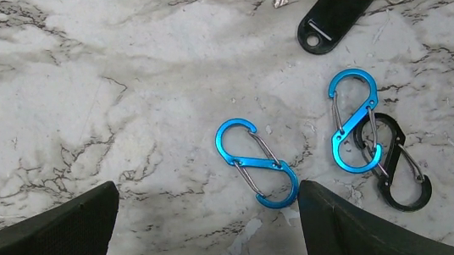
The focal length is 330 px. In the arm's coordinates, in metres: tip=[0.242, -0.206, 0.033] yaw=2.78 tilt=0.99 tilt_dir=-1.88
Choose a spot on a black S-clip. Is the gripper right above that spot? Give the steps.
Black S-clip: at (397, 162)
Where the gripper would land: (213, 188)
Gap right in the image ≈ 0.090 m
Gap up in the image ≈ 0.013 m
Image right, in the arm's axes = (cos(yaw), sin(yaw)) = (cos(2.78), sin(2.78)) = (-0.935, 0.354)
Image up, in the arm's axes = (-sin(yaw), cos(yaw)) = (-0.354, -0.935)
Move = gap right · image right + gap up · image up = 0.090 · (-0.935, 0.354) + 0.013 · (-0.354, -0.935) = (-0.089, 0.020) m
Goal = tip + move = (0.242, -0.206) + (-0.089, 0.020) = (0.153, -0.186) m
Length of the move = √((-0.089)² + 0.020²) = 0.091 m
Lined up (within 0.02 m)? 0.091 ≥ 0.02, so no
